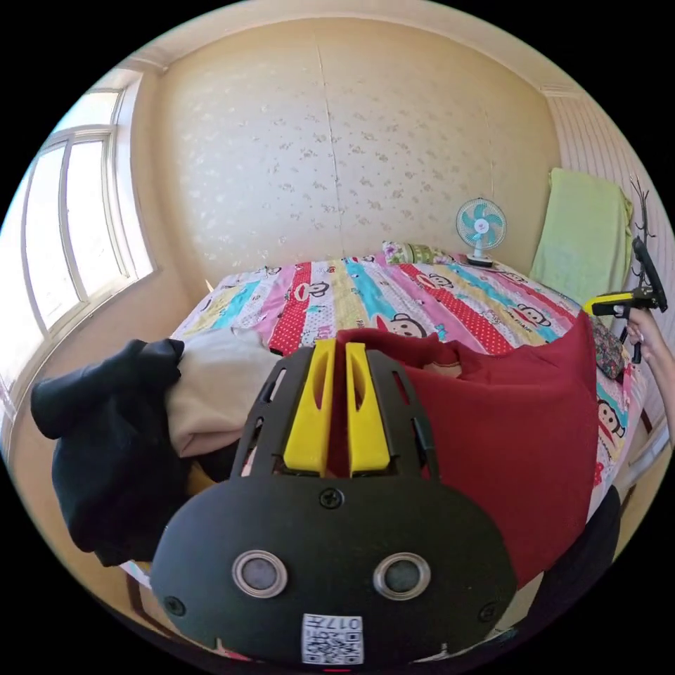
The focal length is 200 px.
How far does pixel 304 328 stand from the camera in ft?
2.46

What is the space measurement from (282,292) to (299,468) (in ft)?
3.61

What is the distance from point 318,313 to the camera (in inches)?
32.50

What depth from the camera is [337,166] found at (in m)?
1.11

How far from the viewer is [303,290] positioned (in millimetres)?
1049

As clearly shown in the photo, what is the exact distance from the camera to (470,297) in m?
0.87

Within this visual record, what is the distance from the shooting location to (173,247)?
47.68 inches

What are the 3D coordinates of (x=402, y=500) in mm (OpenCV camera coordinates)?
(18, 45, 45)

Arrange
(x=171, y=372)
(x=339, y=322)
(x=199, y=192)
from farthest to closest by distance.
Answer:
(x=199, y=192)
(x=339, y=322)
(x=171, y=372)

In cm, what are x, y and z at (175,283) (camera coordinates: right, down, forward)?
(-143.7, -53.4, 132.0)

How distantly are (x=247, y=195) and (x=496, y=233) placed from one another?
190.2cm

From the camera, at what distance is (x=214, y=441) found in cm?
27.5

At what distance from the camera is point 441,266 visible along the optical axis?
125.5 centimetres

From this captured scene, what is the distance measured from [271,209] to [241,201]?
0.25 metres

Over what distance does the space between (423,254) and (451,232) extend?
0.47m

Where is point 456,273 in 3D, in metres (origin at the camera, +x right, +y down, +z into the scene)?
(0.777, -0.478, 1.149)

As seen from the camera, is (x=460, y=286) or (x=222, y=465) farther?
(x=460, y=286)

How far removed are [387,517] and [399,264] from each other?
1.46m

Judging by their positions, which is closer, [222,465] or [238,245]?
[222,465]

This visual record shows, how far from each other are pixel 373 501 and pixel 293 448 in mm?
33

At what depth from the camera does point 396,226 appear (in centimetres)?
139.5

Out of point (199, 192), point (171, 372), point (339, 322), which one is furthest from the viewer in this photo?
point (199, 192)

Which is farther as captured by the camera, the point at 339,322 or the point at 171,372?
the point at 339,322
